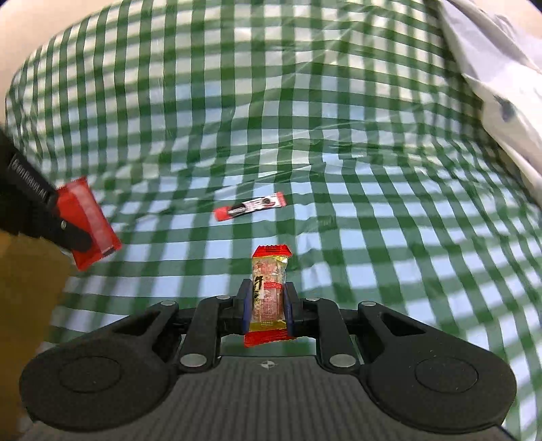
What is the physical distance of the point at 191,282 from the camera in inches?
11.40

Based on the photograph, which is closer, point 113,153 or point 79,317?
point 79,317

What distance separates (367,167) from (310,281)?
0.277 m

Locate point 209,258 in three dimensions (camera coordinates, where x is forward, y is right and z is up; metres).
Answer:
(0.316, -0.075, -0.041)

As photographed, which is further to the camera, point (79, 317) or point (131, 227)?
point (131, 227)

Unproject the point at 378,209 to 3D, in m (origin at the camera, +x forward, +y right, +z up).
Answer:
(0.358, 0.167, 0.025)

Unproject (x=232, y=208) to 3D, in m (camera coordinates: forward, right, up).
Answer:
(0.373, -0.053, 0.026)

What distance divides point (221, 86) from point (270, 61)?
110 mm

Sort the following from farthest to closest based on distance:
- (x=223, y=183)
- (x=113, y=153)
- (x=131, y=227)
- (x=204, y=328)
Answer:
(x=113, y=153) → (x=223, y=183) → (x=131, y=227) → (x=204, y=328)

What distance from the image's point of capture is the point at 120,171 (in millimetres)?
461

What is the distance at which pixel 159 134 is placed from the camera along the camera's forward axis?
47.1 cm

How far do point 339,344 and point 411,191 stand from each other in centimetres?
40.4

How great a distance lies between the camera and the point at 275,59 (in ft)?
1.386

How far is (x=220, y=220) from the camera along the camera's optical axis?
36.2 centimetres

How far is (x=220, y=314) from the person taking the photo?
0.089 m

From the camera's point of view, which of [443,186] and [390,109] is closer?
[443,186]

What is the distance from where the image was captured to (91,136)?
0.466 meters

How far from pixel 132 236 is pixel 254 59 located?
1.294 ft

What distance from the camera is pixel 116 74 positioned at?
0.409m

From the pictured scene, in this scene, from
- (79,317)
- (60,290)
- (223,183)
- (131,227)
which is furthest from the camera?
(223,183)

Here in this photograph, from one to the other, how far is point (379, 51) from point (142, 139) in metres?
0.555

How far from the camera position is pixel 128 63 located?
1.320 feet

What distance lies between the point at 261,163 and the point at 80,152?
45.4 centimetres
